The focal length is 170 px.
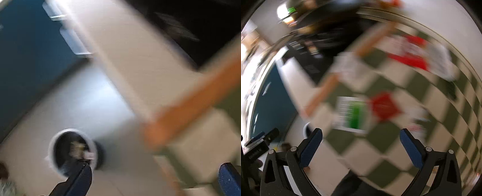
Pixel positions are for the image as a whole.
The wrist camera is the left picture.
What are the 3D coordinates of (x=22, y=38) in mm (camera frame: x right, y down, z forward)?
(-500, -302, 729)

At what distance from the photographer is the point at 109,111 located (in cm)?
105.5

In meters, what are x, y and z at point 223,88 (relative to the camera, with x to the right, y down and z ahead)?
(0.144, -0.016, 0.213)

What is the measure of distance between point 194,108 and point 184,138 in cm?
4.2

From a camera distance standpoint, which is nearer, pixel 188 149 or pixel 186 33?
pixel 188 149

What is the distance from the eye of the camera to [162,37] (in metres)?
0.27

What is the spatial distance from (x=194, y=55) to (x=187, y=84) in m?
0.05

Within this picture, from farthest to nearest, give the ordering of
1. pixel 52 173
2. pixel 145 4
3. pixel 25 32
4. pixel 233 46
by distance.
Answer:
pixel 52 173, pixel 25 32, pixel 145 4, pixel 233 46

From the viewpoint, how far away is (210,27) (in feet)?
0.84

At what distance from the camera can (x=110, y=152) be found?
97.3cm

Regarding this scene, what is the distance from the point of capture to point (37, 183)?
993 mm

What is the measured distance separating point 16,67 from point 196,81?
93.4 cm

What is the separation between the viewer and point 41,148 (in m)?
1.06

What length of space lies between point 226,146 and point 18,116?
4.364 feet

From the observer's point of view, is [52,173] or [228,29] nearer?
[228,29]

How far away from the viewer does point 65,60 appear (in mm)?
1065

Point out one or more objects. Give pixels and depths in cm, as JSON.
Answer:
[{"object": "white round bin", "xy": [74, 152], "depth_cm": 88.3}]

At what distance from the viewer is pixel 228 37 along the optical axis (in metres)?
0.24
